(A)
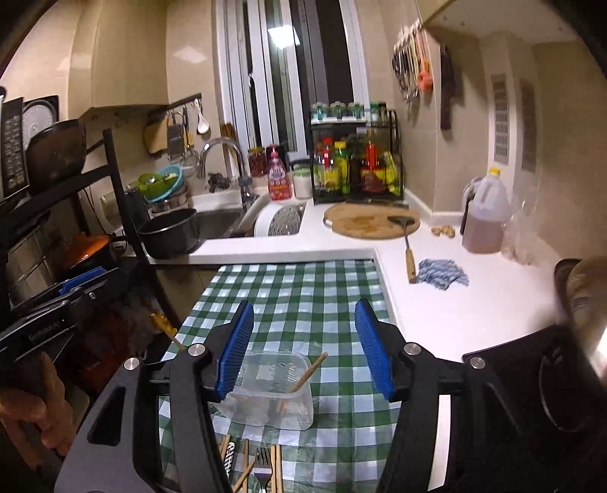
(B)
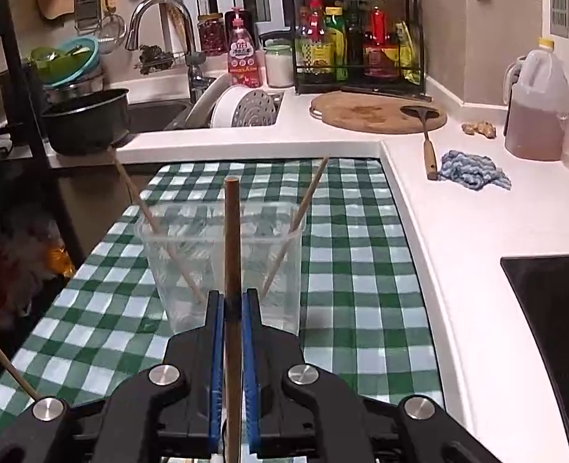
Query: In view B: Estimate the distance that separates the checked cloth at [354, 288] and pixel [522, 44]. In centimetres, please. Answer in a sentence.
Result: The actual distance between the checked cloth at [354, 288] and pixel [522, 44] is close to 72.1 cm.
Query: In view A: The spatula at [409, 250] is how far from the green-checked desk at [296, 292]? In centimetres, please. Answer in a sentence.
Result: Taking depth into account, the green-checked desk at [296, 292] and the spatula at [409, 250] are 30.9 cm apart.
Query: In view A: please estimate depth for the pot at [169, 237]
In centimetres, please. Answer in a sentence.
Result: The pot at [169, 237] lies at roughly 64.3 cm from the camera.
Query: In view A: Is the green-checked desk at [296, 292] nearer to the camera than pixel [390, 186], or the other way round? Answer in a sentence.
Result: Of pixel [390, 186] and the green-checked desk at [296, 292], the one in front from the camera's view is the green-checked desk at [296, 292].
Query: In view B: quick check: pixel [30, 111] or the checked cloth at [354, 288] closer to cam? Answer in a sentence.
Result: Of pixel [30, 111] and the checked cloth at [354, 288], nearest the camera position is the checked cloth at [354, 288].
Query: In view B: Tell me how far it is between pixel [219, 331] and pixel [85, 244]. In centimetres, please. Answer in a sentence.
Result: Going straight from pixel [219, 331] to pixel [85, 244] covers 103.4 cm.
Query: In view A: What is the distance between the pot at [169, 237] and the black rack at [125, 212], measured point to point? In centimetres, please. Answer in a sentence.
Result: The segment joining the pot at [169, 237] and the black rack at [125, 212] has a length of 21.8 cm.
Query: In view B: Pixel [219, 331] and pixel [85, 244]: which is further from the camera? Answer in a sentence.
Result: Between pixel [219, 331] and pixel [85, 244], the one lying at greater depth is pixel [85, 244].
